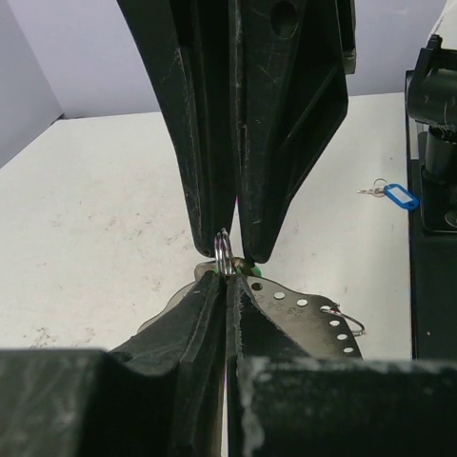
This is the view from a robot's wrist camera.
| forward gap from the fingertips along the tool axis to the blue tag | 26.2 centimetres |
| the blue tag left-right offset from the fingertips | 18.3 centimetres to the right |
